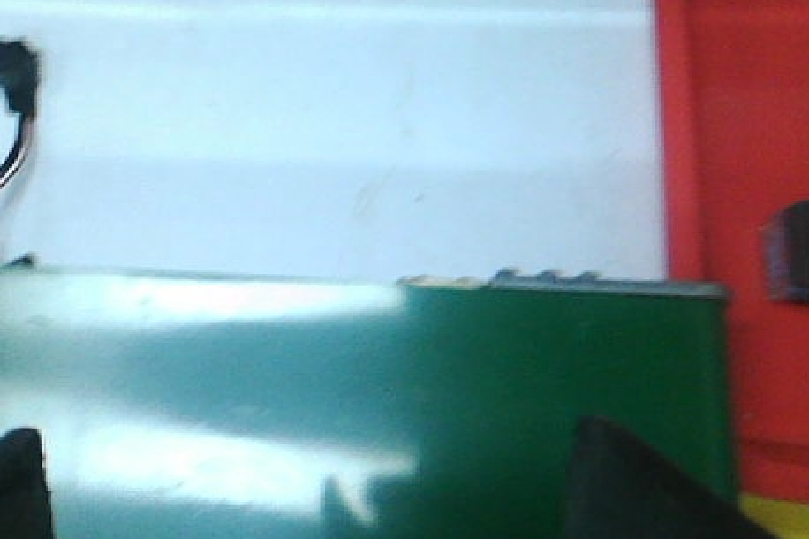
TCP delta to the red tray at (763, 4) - right by 19.8 cm, up by 3.8 cm, forward by 30.8 cm
